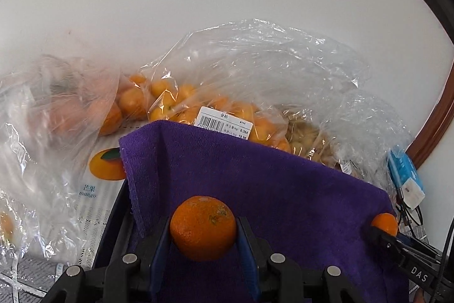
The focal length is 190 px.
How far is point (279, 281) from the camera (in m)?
0.063
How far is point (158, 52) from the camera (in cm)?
22.6
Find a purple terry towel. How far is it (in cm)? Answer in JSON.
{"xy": [269, 193], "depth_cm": 17.7}
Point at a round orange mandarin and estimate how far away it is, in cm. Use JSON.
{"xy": [203, 232], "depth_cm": 9.8}
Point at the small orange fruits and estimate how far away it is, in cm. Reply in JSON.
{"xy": [140, 101], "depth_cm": 19.8}
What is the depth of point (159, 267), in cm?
7.8
